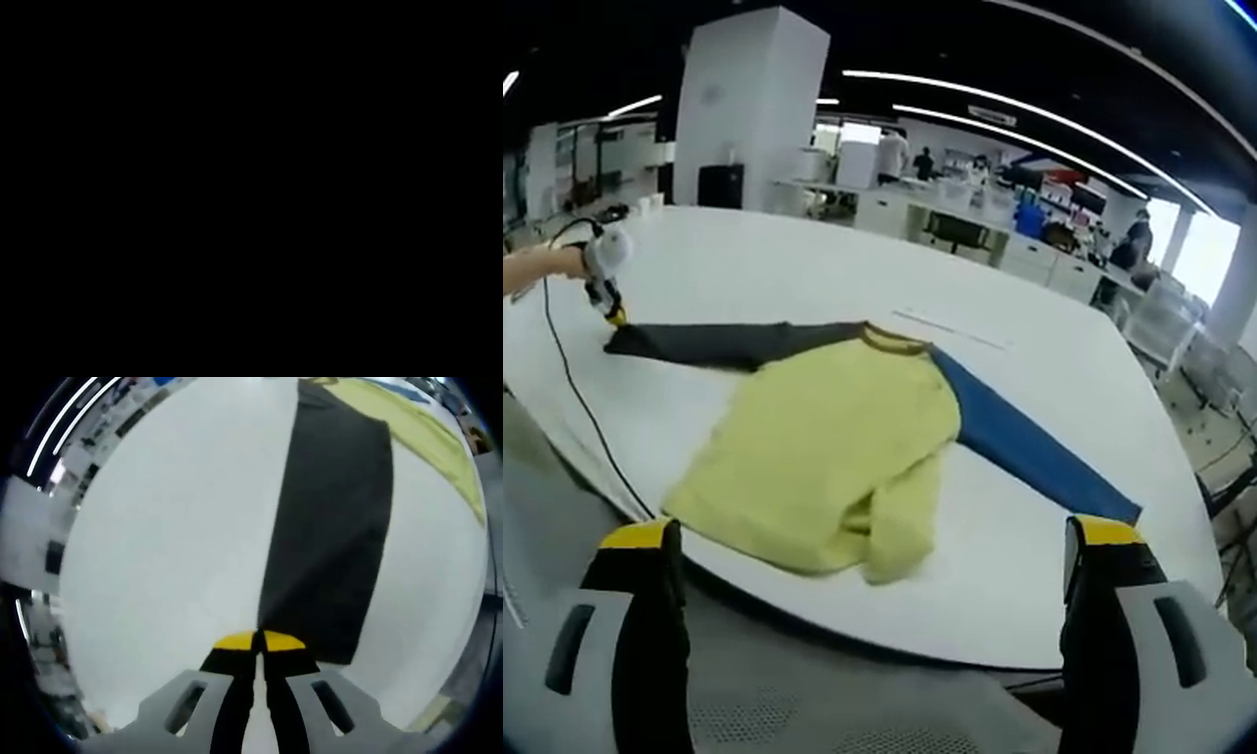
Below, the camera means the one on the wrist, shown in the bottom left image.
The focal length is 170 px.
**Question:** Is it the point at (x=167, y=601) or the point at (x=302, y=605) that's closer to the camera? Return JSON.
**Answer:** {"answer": "point at (x=302, y=605)"}

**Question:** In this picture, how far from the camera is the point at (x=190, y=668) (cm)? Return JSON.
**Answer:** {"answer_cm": 13.9}

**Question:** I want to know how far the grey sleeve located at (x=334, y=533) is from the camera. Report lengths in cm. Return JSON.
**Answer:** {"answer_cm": 13.4}

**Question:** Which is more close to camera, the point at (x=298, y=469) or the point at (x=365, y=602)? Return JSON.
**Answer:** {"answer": "point at (x=365, y=602)"}

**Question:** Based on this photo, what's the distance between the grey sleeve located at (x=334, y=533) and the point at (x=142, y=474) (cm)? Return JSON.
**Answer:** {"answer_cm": 34.2}

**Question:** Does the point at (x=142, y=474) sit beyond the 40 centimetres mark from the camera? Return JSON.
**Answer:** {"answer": false}

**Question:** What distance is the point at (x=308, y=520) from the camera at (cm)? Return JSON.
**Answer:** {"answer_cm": 14.3}

